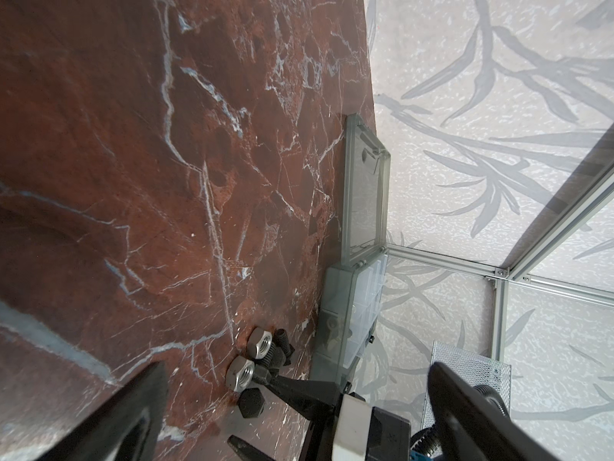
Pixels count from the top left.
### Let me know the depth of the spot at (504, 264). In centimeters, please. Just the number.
83.6

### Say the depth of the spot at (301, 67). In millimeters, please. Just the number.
236

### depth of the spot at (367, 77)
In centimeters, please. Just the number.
40.9

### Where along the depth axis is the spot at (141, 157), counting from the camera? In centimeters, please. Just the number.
12.3

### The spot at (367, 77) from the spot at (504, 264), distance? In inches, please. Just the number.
29.7

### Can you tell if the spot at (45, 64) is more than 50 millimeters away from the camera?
yes

